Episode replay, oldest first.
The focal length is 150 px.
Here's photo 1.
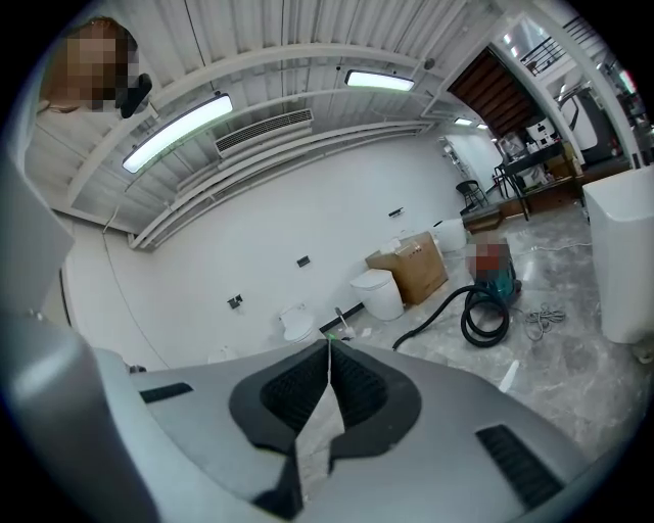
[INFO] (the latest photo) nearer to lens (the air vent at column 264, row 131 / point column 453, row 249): The air vent at column 264, row 131.
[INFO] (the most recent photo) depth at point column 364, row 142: 239 cm.
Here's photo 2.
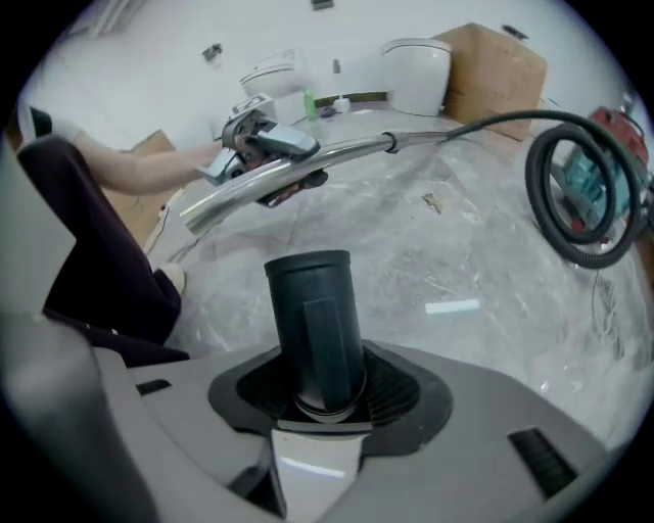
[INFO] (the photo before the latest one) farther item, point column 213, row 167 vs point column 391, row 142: Point column 391, row 142.
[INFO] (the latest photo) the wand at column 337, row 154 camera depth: 18 cm.
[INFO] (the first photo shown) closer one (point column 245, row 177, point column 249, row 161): Point column 249, row 161.
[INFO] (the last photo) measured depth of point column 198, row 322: 25 cm.
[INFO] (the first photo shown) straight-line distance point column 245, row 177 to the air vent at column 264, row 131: 77 cm.
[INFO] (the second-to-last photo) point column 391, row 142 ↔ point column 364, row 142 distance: 82 cm.
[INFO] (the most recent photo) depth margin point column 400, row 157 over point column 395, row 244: 14 cm.
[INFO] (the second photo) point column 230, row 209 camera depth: 15 cm.
